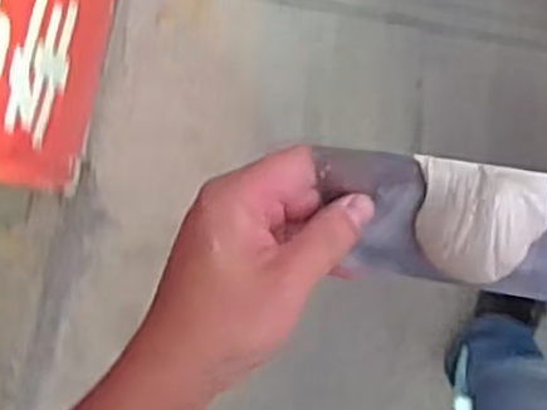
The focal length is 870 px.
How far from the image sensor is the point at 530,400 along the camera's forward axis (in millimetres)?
1026

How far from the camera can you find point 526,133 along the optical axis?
1494 millimetres

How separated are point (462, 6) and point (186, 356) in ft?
4.49

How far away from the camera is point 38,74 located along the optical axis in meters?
1.39

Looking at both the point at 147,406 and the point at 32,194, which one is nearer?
the point at 147,406

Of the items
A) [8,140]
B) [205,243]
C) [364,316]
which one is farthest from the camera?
[364,316]

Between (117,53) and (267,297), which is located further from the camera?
(117,53)

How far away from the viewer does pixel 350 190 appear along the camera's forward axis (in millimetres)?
411

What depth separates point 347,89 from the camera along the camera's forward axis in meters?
1.61

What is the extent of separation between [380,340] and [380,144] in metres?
0.35

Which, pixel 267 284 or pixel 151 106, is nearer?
pixel 267 284

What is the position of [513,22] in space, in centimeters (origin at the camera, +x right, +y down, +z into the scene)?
(44.0, -33.6, 161.7)

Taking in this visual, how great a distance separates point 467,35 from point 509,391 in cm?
76.5

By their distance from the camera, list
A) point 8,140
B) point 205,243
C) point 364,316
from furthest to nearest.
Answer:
point 364,316, point 8,140, point 205,243

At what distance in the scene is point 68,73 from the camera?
1.50 meters

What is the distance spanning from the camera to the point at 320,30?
163.2cm

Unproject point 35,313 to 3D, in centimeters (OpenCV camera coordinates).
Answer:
(-44.8, 20.5, 162.4)

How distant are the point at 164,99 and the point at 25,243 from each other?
0.37 m

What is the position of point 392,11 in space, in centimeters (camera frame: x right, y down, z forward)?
(22.1, -35.8, 162.5)

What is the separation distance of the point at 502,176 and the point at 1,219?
134.3 centimetres

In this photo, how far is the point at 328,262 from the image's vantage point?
40.0 centimetres

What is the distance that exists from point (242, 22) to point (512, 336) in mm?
738

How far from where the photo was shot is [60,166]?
1.60 m
